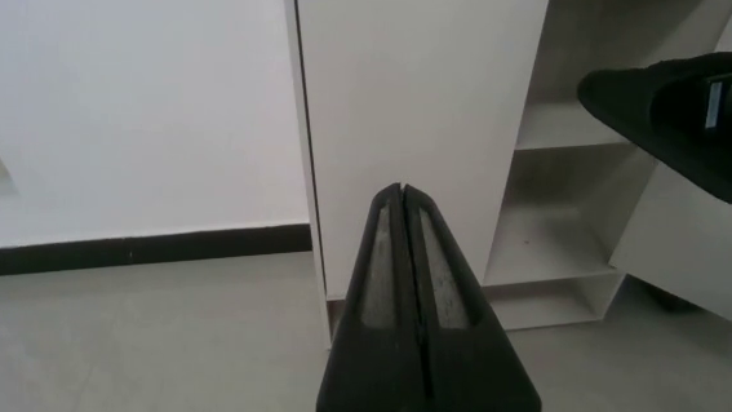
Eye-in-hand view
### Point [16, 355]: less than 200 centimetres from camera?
Yep

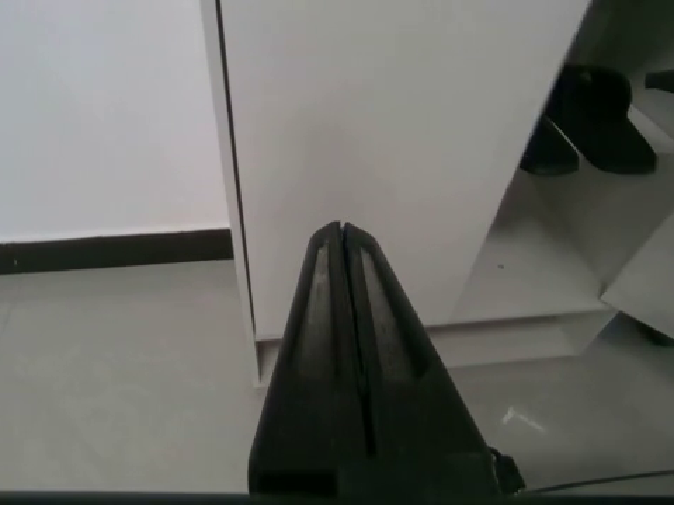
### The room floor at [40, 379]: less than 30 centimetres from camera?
Nope

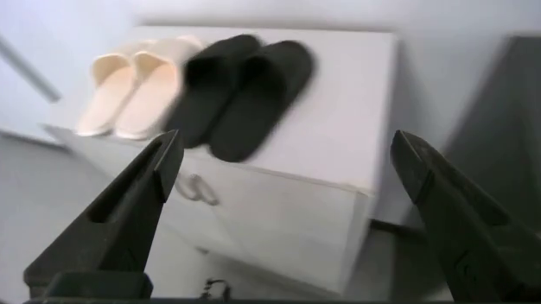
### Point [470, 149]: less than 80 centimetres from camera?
Yep

